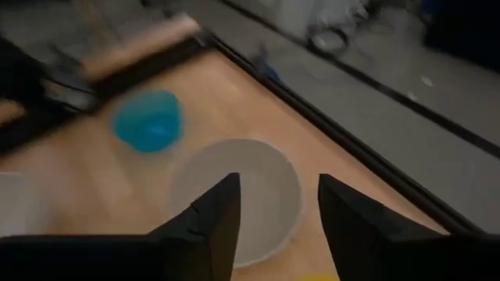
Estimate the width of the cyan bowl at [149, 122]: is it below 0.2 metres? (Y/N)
Y
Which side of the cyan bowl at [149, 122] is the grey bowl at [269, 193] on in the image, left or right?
right
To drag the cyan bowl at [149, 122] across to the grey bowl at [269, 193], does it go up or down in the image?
down
